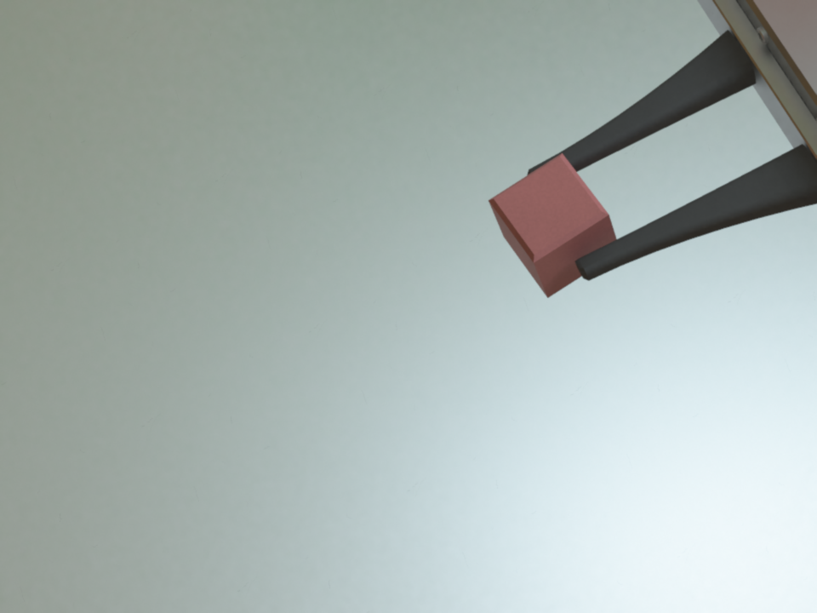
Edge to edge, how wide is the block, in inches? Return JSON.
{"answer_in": 1.1}
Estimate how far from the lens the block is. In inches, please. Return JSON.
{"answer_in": 20.6}
